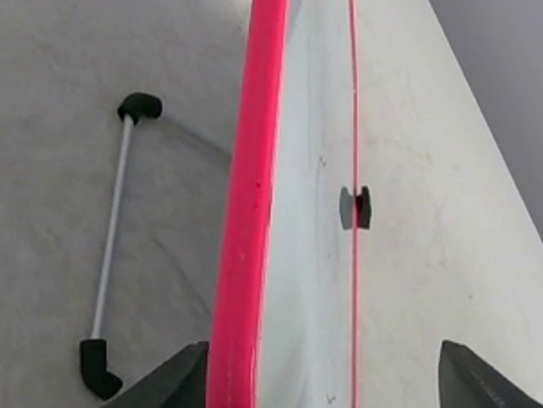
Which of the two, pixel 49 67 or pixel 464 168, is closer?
pixel 49 67

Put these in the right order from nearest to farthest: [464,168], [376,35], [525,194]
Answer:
[376,35] < [464,168] < [525,194]

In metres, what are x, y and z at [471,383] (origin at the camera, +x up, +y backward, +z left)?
(-0.030, -0.116, -0.034)

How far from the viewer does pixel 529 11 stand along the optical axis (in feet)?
2.471

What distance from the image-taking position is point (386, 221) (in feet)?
1.682

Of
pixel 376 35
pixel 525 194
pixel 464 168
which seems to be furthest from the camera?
pixel 525 194

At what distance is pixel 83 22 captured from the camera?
365 mm

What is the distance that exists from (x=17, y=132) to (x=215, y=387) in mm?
251

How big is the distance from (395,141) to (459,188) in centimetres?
10.0

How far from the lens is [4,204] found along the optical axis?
292mm

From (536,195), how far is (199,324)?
576 mm

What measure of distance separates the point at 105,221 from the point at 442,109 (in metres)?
0.430

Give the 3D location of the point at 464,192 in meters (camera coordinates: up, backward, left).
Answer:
(0.011, -0.637, -0.176)

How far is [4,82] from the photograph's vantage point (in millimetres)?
315

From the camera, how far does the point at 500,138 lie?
804 millimetres

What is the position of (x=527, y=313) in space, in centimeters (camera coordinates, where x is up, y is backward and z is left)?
(-10.4, -65.5, -24.6)

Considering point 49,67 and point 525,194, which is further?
point 525,194

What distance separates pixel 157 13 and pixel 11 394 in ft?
0.755

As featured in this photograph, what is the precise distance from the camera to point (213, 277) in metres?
0.360

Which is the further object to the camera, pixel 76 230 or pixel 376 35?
pixel 376 35

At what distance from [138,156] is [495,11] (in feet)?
1.803

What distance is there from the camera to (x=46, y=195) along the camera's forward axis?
308 millimetres

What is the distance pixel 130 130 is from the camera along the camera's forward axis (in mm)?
359
